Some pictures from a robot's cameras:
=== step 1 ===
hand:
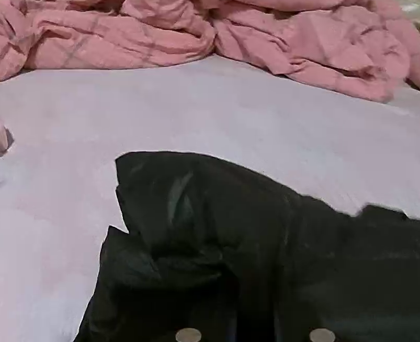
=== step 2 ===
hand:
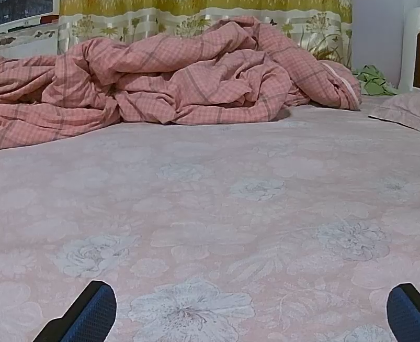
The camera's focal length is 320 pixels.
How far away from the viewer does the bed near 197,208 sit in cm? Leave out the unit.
35.6

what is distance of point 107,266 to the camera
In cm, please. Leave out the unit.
25.3

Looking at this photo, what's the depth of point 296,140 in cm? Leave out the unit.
58.5

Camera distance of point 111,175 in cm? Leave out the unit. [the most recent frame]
45.5

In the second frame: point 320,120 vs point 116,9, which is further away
point 116,9

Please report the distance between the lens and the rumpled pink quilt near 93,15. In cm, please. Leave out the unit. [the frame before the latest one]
50.3

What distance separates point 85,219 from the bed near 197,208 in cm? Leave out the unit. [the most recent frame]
12.8

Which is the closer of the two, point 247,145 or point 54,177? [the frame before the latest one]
point 54,177

